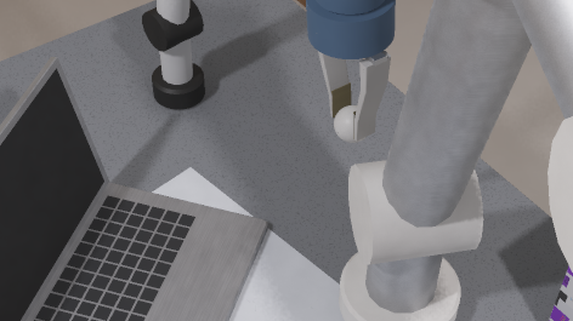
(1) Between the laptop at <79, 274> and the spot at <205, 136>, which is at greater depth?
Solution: the spot at <205, 136>
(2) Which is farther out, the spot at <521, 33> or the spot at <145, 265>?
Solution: the spot at <145, 265>
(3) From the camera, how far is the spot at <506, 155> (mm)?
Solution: 2494 mm
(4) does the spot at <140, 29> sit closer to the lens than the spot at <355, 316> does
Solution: no
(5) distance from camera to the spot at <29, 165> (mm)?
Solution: 1046 mm
